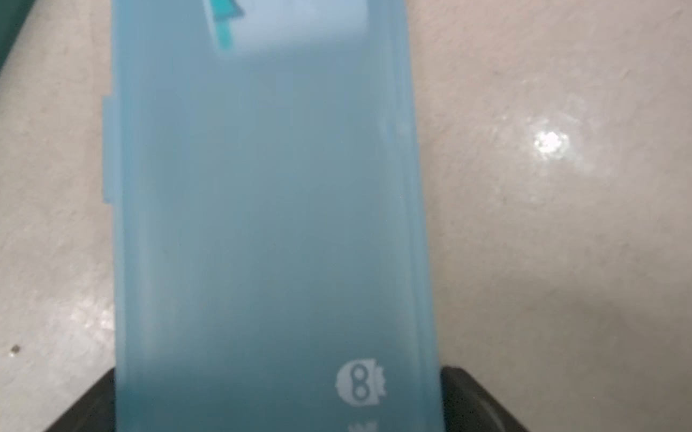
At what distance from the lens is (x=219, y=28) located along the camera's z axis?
3.32 inches

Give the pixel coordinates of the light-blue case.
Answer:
(269, 175)

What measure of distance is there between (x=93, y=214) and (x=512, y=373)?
0.403ft

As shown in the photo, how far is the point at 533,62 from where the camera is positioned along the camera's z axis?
0.113m

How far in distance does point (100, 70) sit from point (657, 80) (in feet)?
0.533

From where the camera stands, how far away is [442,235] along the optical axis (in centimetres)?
10.8

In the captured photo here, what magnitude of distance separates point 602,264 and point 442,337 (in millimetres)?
49

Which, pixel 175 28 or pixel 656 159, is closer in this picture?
pixel 175 28

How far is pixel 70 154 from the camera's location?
0.298 feet

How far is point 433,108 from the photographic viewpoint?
10.8 centimetres

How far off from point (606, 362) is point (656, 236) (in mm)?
36

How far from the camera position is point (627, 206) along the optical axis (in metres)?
0.116

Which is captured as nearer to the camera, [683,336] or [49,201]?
[49,201]

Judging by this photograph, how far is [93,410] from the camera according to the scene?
7.3 cm

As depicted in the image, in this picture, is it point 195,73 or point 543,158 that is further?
point 543,158

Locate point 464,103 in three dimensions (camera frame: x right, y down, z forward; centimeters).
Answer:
(3.3, -3.1, 11.0)

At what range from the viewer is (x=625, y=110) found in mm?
117

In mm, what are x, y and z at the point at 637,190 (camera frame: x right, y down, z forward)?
(81, -7, 117)
